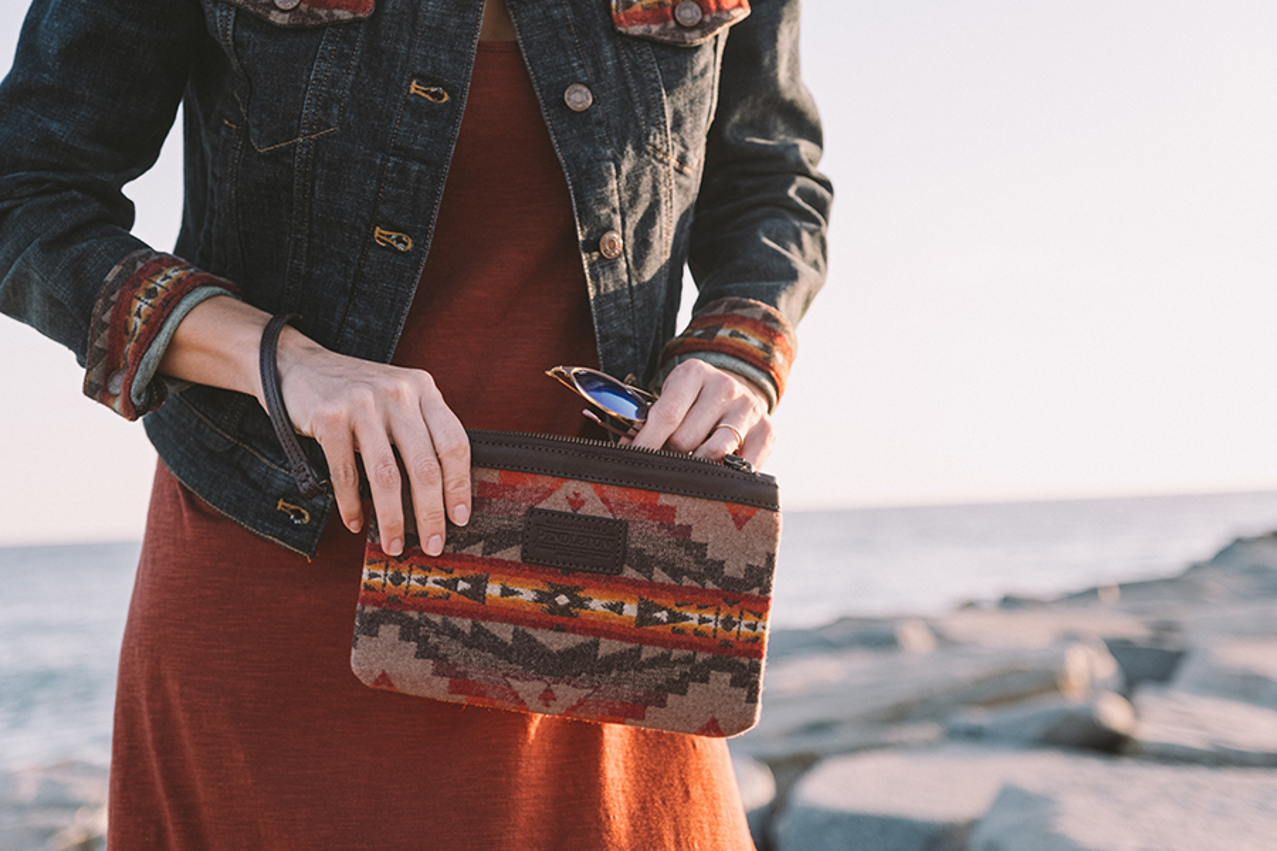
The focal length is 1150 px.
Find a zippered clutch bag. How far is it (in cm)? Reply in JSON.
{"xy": [585, 589], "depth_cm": 61.5}
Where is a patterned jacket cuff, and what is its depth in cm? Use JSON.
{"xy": [141, 328], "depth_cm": 63.0}
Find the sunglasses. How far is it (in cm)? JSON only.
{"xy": [606, 399], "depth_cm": 65.6}
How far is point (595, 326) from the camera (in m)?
0.73
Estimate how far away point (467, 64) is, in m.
0.68
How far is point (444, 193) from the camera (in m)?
0.70
